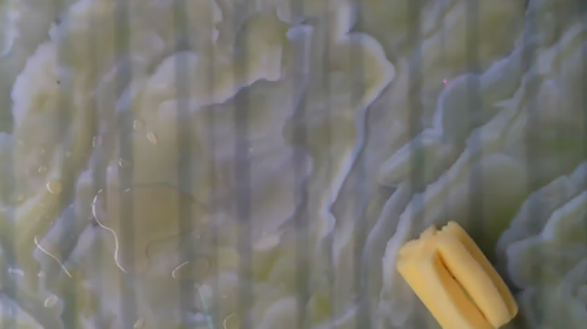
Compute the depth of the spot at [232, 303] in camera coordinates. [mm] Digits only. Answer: 419
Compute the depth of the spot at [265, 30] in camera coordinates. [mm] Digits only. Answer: 431
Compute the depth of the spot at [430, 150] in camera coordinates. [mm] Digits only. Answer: 437
